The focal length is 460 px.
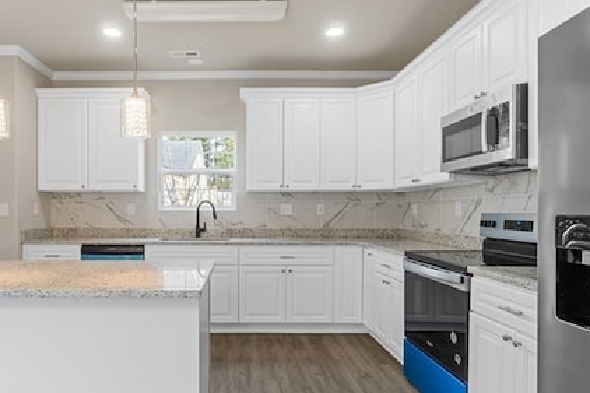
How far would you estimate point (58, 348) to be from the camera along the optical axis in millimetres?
1884

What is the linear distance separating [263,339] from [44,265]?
2.35 meters

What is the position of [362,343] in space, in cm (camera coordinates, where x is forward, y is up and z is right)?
(425, -134, 60)

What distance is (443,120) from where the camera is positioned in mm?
3412

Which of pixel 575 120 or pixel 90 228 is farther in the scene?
pixel 90 228

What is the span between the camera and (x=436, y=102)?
365 centimetres

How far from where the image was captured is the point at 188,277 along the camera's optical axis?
6.92ft

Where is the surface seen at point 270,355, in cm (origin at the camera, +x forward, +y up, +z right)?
(379, -133, -21)

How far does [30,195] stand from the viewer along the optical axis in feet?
14.1

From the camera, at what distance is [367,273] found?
4.40 m

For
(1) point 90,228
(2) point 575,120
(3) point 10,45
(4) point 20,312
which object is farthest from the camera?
(1) point 90,228

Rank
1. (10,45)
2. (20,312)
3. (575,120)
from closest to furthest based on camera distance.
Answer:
(575,120)
(20,312)
(10,45)

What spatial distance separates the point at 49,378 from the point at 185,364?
1.97 ft

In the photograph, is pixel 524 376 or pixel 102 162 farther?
pixel 102 162

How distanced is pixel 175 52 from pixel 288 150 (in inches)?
57.6

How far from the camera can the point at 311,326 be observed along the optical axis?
4551 millimetres

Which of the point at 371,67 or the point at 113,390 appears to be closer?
the point at 113,390

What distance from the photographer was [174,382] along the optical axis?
6.35 ft

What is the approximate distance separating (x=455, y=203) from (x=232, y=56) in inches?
97.7

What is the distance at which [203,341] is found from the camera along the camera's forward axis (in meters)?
2.16

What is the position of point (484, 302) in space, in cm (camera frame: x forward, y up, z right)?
(239, -53, 92)

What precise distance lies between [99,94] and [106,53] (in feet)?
1.33

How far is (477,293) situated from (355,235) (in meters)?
2.76
